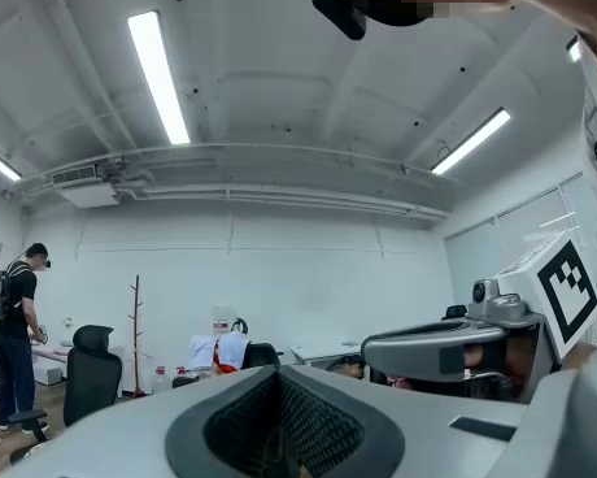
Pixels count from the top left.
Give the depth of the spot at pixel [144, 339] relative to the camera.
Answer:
It's about 1.79 m away.
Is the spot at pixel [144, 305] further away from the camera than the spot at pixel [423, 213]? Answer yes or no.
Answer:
No
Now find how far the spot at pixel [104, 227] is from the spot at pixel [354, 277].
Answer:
Approximately 3.85 m.
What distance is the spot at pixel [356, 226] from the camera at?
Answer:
Roughly 3.12 m.
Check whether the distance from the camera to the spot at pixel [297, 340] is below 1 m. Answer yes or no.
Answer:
No
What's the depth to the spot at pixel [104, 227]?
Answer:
I'd estimate 2.15 m.
